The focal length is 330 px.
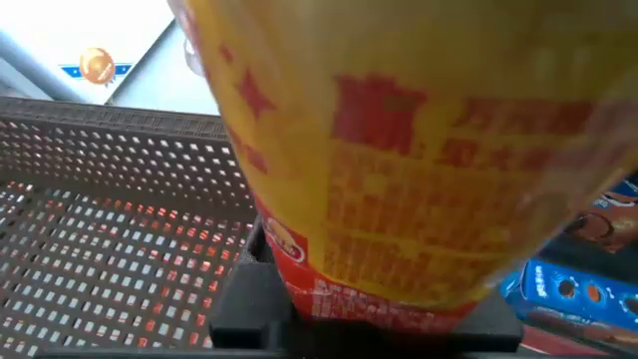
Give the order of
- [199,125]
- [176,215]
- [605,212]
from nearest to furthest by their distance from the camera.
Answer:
[199,125]
[176,215]
[605,212]

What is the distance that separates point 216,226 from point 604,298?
0.391 meters

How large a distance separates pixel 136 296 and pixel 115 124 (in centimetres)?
11.7

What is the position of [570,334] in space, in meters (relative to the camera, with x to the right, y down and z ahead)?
(0.288, 0.172, 0.368)

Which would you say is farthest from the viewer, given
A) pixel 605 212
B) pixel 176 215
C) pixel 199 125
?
pixel 605 212

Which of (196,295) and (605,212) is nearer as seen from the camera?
(196,295)

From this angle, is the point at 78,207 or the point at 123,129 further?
the point at 78,207

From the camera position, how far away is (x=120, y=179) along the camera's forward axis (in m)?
0.240

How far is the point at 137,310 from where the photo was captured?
8.58 inches

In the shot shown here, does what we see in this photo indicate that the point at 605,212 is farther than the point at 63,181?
Yes

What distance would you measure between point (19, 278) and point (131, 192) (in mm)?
104

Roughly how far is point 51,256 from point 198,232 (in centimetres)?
12.0

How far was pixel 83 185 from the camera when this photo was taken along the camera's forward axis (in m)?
0.259

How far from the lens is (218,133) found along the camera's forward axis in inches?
7.46

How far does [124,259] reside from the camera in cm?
23.9

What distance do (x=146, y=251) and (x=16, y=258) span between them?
110 mm

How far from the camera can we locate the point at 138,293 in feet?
0.733

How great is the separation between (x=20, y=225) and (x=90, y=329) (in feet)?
0.402

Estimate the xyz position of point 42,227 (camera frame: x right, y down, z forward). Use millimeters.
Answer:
(-225, 36, 263)

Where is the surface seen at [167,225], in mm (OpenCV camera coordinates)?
(-115, 32, 248)

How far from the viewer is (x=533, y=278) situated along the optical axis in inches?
14.05

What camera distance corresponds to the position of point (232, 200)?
22.3 cm

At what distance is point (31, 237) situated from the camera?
25.9 centimetres
